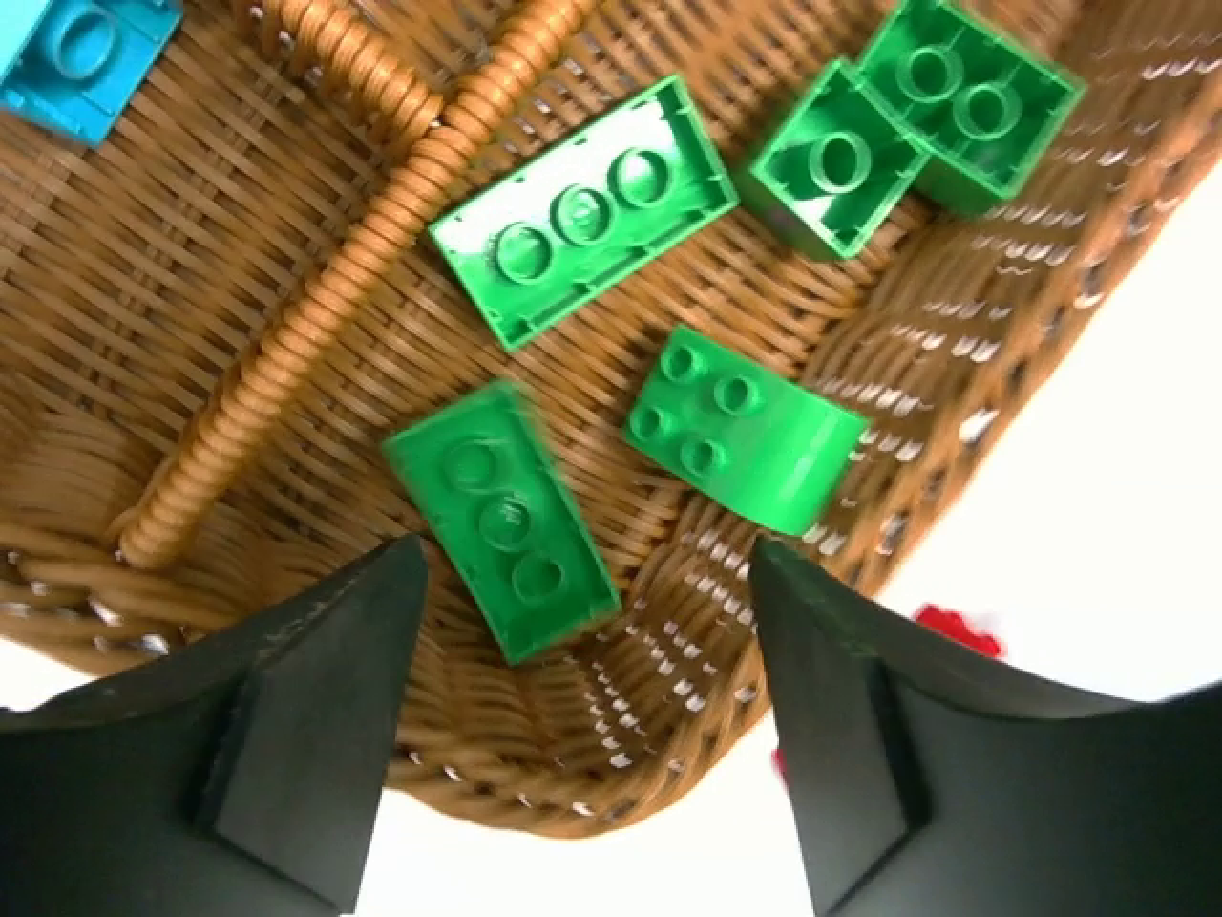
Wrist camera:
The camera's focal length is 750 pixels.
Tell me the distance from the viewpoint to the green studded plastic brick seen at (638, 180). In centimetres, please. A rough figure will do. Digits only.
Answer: 17
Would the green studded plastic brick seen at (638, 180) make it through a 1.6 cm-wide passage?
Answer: no
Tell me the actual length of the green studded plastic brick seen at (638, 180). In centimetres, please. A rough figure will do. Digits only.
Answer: 6
